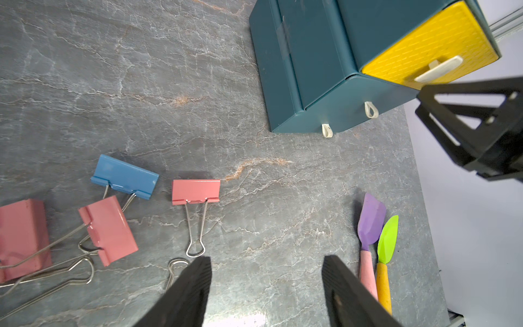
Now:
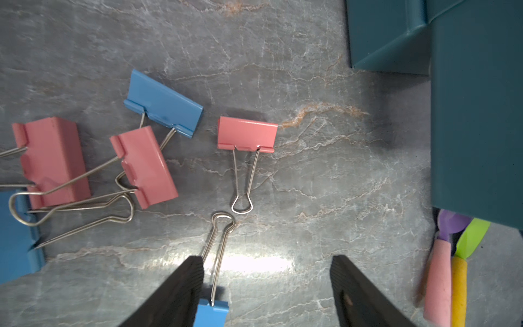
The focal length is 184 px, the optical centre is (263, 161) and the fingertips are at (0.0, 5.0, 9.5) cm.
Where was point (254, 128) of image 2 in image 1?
[201, 184]
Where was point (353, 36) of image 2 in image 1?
[271, 112]
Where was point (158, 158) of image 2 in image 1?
[121, 220]
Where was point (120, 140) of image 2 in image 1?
[88, 210]
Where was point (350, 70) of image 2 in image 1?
[273, 133]
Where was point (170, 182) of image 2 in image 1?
[131, 239]
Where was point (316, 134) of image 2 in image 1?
[253, 182]
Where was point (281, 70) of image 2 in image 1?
[221, 139]
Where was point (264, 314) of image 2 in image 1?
out of view
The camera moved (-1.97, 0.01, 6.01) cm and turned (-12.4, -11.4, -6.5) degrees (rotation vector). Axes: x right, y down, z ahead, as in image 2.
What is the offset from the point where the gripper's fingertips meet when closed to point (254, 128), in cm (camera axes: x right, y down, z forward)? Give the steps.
In image 1: (201, 184)
Lens distortion: small
Corrected for the turn = (201, 184) rotated by (12.4, 11.4, 6.5) degrees = (240, 139)
Disparity in x = 240 - 254 = -14 px
Pixels from centre = 240 - 263 = -23 px
Depth = (focal length × move right - pixels from centre × move ahead) / disparity = (184 × (-1.97) - (-23) × 6.01) / (-14) = (-362.48 - (-138.23)) / (-14) = -224.25 / (-14) = 16.0 cm
Right of the camera ≈ -0.8 cm
Down from the camera ≈ -2.7 cm
Offset = (right, down, depth) - fingertips = (-0.8, -2.7, 16.0) - (0.0, 5.0, 9.5) = (-0.8, -7.7, 6.5) cm
If I closed now, would that point be between the fingertips? no
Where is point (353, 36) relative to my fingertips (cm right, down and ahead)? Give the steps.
In image 1: (271, 112)
Lens distortion: small
Corrected for the turn = (271, 112) rotated by (12.4, 11.4, 6.5) degrees = (320, 67)
Disparity in x = 320 - 353 = -33 px
Pixels from centre = 320 - 263 = 57 px
Depth = (focal length × move right - pixels from centre × move ahead) / disparity = (184 × (-1.97) - 57 × 6.01) / (-33) = (-362.48 - 342.57) / (-33) = -705.05 / (-33) = 21.4 cm
Right of the camera ≈ 10.5 cm
Down from the camera ≈ -13.7 cm
Offset = (right, down, depth) - fingertips = (10.5, -13.7, 21.4) - (0.0, 5.0, 9.5) = (10.5, -18.7, 11.9) cm
If I closed now, would that point be between the fingertips? no
